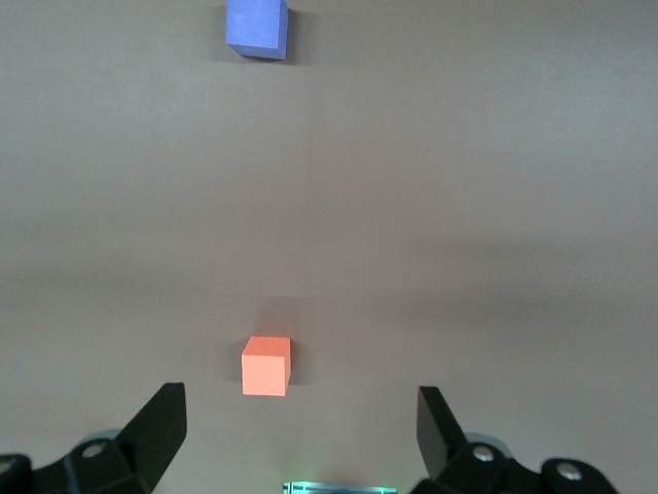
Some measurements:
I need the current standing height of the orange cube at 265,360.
5.9 centimeters
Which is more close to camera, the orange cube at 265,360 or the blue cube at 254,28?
The blue cube
